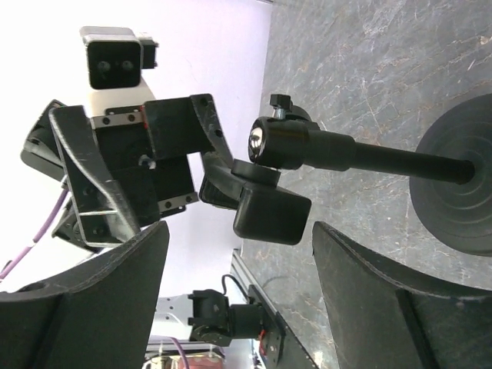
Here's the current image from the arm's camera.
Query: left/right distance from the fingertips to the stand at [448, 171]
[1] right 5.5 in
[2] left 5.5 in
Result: [1]
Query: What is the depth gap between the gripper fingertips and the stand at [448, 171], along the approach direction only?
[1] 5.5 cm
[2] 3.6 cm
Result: [1]
